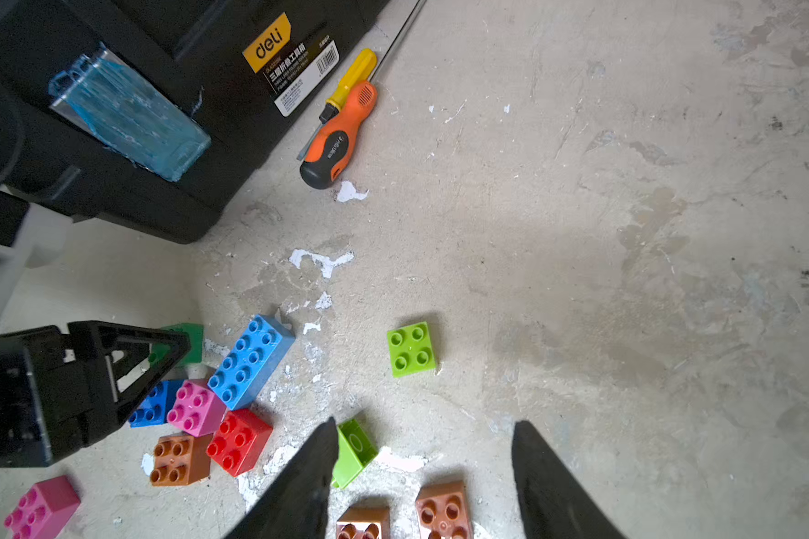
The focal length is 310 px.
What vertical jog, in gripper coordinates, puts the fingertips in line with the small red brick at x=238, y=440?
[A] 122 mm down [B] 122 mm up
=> A
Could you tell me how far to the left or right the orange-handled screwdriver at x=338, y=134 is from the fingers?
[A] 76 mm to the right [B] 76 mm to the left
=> B
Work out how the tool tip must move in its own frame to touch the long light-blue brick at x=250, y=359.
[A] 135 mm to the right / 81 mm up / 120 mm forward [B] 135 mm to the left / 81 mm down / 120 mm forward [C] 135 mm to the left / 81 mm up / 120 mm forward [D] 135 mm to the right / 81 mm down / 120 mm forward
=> B
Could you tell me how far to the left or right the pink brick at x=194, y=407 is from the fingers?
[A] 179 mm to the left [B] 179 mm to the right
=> A
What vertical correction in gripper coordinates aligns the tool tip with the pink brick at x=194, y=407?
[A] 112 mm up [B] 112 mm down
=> B
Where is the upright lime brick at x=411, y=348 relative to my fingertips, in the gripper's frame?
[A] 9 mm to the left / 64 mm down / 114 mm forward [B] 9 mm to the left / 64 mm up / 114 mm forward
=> A
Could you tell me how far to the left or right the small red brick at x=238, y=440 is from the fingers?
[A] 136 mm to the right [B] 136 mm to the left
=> B
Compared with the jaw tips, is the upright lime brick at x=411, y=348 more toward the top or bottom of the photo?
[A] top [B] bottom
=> A
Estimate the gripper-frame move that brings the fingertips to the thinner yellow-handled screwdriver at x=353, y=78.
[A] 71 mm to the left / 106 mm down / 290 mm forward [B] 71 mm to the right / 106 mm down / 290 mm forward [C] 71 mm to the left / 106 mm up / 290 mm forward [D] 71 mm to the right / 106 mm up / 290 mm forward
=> C
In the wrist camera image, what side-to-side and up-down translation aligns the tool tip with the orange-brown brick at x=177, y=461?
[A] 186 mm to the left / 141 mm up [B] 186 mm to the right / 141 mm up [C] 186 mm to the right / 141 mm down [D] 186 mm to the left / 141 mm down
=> D
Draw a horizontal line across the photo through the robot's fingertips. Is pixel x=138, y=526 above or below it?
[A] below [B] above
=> A
